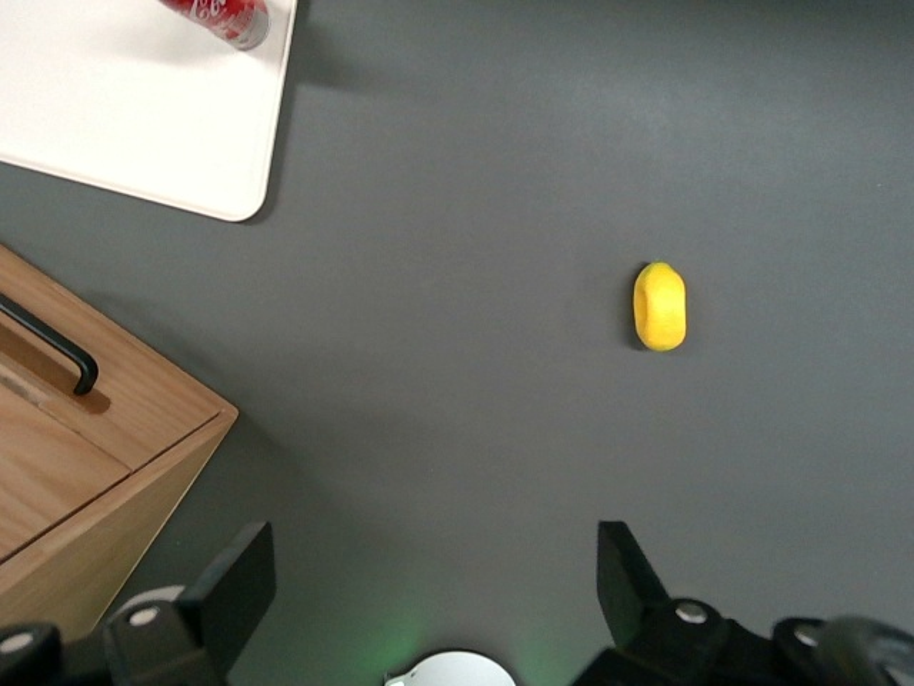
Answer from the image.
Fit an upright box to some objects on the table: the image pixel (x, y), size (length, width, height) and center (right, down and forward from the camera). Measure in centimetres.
yellow lemon: [659, 302], [7.8, 4.4, 4.9], [18.8, -3.8, 52.2] cm

